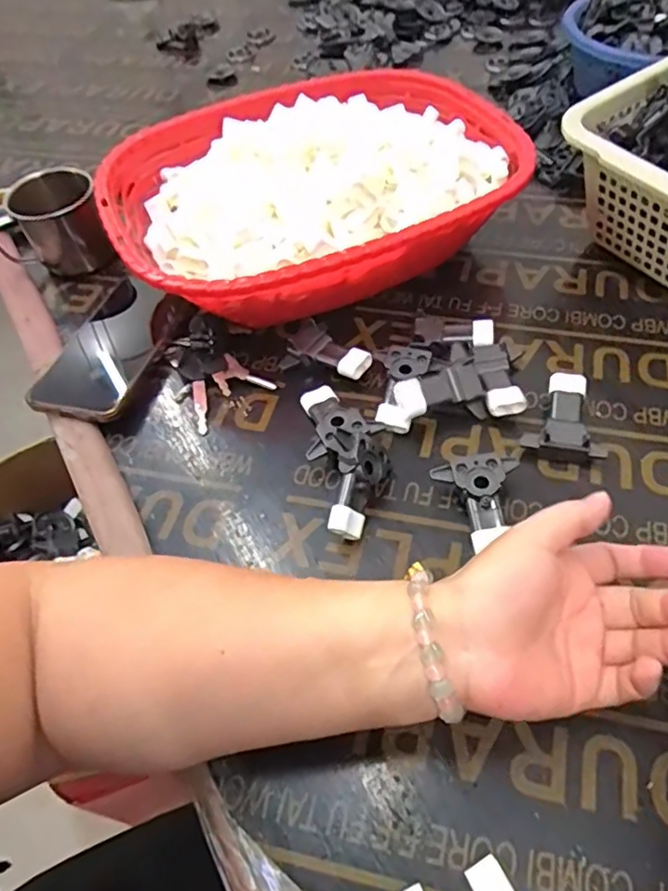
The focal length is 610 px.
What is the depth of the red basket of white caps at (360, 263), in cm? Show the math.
Opposite edges: (115, 250), (526, 132)
Real size ≈ 38.4 cm
Size in the image = sqrt((526 - 115)^2 + (250 - 132)^2) = 428 px
Depth = focal length * real size / size in the image = 610 * 38.4 / 428 = 54.7 cm
